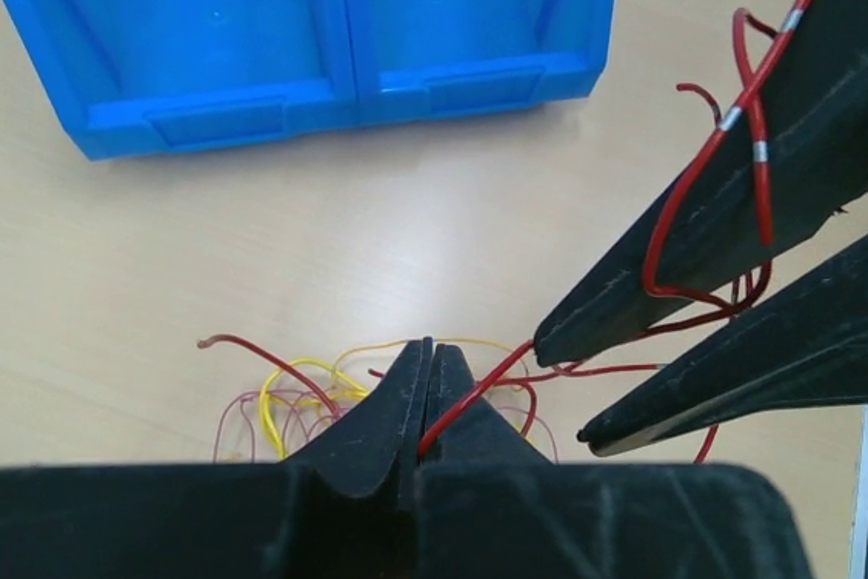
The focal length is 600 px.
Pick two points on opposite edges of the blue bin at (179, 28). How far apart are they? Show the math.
True size: about 30.0 cm
Edges: (20, 33), (608, 33)
Size in pixels = 608 - 20 = 588 px
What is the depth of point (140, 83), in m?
0.38
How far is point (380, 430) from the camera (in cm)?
9.0
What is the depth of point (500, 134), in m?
0.40
